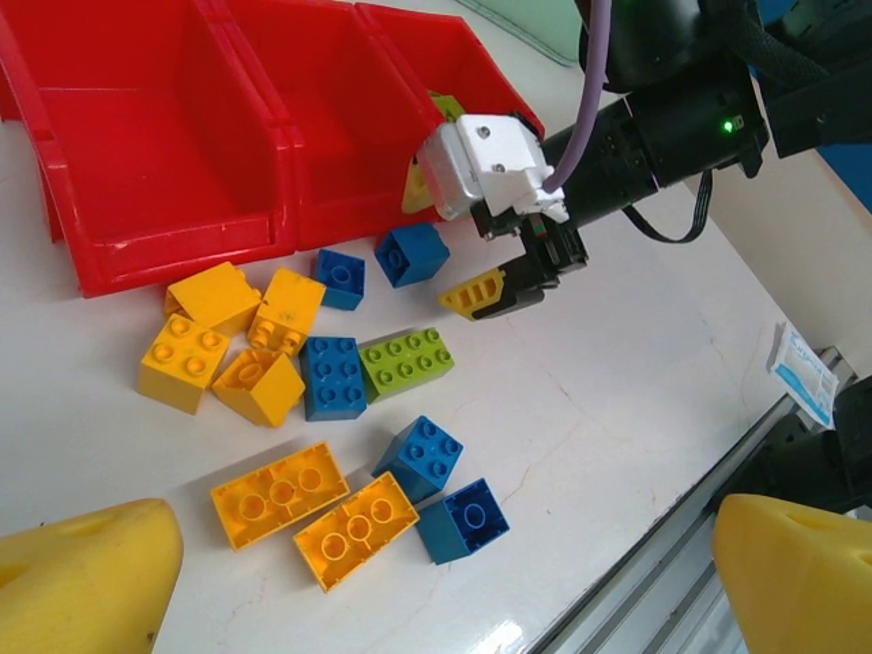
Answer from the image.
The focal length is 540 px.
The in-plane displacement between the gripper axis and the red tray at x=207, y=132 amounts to 0.158 m left and 0.034 m up.
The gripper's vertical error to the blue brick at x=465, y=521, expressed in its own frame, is 0.147 m down.
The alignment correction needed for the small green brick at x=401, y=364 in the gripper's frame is 0.026 m left and 0.097 m down.
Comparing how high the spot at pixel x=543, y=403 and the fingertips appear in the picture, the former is higher.
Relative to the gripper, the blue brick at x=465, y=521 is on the right.
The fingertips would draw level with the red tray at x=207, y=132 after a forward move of 0.308 m.
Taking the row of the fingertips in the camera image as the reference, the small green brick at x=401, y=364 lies above it.
